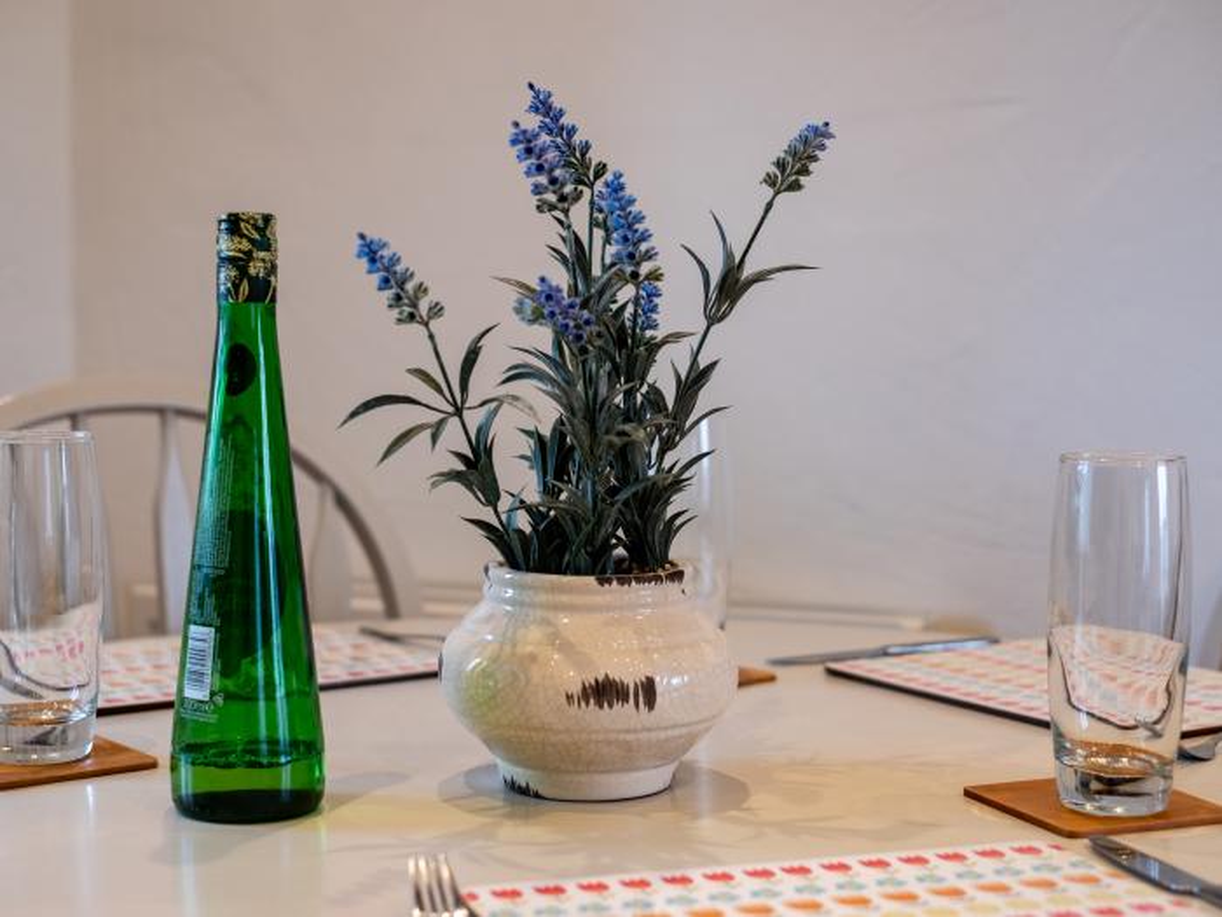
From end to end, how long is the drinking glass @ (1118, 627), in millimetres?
155 millimetres
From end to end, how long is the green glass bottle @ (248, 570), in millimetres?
265 millimetres
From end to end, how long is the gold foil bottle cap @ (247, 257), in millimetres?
38 millimetres
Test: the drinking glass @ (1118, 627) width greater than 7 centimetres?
no
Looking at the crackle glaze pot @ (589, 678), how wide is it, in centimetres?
13 centimetres
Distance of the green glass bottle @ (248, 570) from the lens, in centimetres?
103 centimetres
